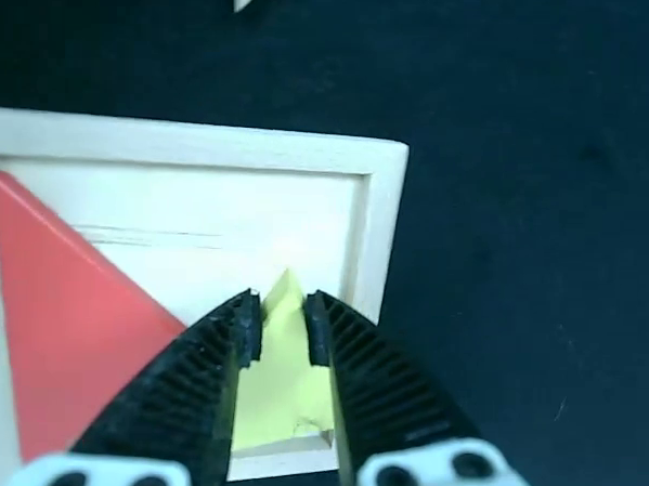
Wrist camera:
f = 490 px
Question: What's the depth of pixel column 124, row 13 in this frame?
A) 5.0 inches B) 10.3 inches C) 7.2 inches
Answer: A

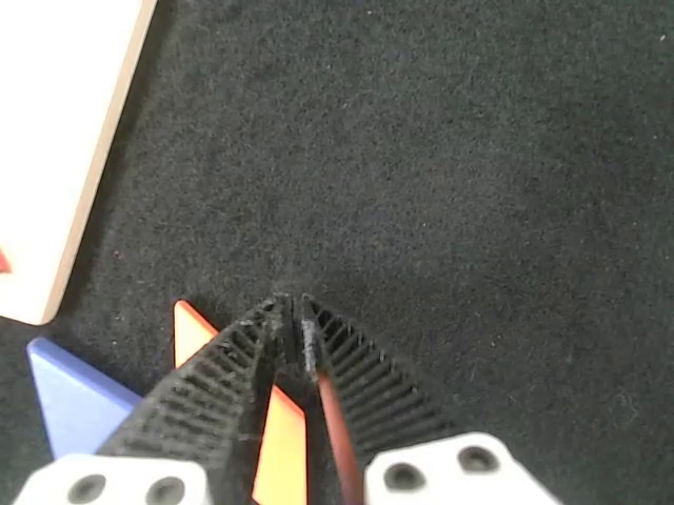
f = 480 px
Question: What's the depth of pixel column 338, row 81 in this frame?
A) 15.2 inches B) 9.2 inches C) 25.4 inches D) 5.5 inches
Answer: D

